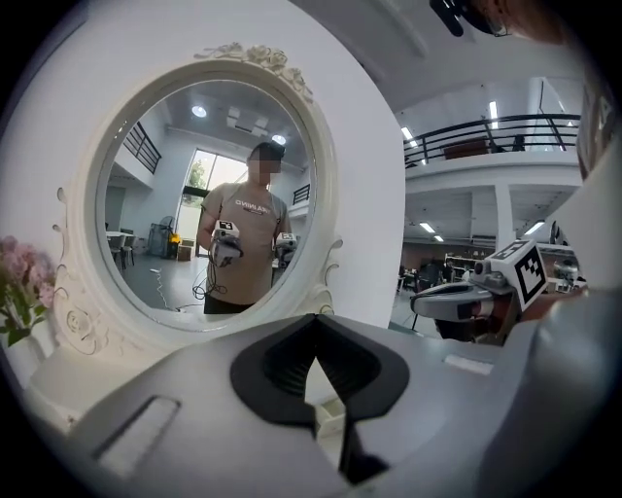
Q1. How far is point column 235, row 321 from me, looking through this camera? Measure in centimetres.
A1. 25.0

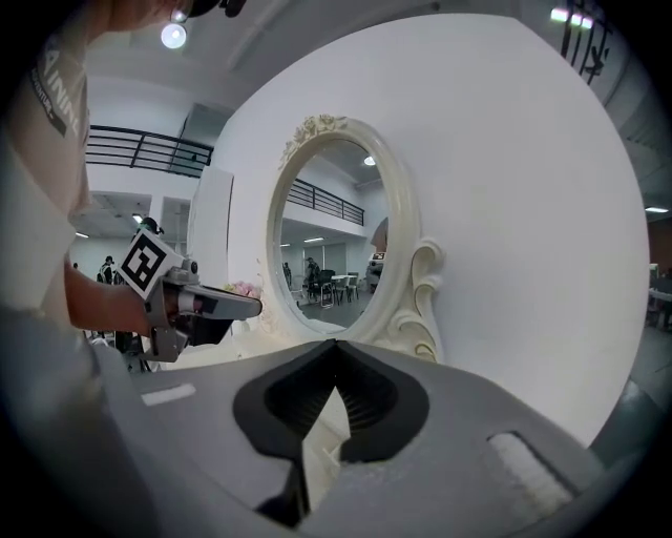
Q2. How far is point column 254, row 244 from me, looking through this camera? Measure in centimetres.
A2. 69.7

